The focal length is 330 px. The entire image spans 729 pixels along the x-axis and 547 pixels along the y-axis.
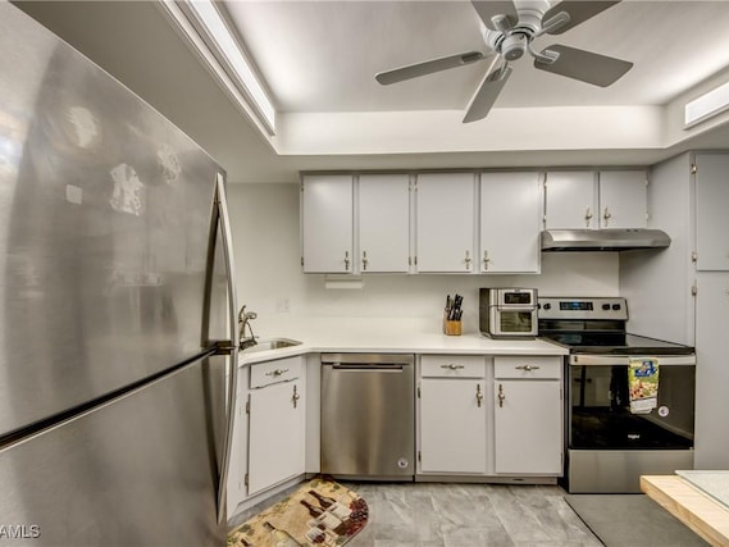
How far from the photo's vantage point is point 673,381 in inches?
85.0

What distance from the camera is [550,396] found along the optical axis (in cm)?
219

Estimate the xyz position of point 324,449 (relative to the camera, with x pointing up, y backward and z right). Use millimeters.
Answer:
(-1189, -2239, -269)

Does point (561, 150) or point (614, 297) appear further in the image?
point (614, 297)

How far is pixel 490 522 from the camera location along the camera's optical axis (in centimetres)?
190

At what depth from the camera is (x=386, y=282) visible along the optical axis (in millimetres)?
2877

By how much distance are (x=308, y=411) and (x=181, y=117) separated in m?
1.95

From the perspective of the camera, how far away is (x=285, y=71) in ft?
5.89

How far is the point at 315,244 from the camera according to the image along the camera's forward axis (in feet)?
8.53

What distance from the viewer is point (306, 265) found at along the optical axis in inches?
102

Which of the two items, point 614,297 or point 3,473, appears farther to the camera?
point 614,297

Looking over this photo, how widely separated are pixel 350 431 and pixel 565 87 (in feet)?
8.29

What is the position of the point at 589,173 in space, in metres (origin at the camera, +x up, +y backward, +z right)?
(0.75, -2.51, 1.70)

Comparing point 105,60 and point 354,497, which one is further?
point 354,497

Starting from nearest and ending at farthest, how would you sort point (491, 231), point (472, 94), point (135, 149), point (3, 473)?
point (3, 473), point (135, 149), point (472, 94), point (491, 231)

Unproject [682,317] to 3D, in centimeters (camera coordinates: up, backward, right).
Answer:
(-29, -222, 211)

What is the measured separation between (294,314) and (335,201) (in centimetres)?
105

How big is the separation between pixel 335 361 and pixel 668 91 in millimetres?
2669

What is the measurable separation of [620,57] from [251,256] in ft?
9.15

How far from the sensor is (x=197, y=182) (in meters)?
0.79

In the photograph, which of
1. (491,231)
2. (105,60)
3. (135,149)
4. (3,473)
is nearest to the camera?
(3,473)

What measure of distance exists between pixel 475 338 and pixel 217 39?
237 centimetres

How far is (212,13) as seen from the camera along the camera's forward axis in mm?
1259
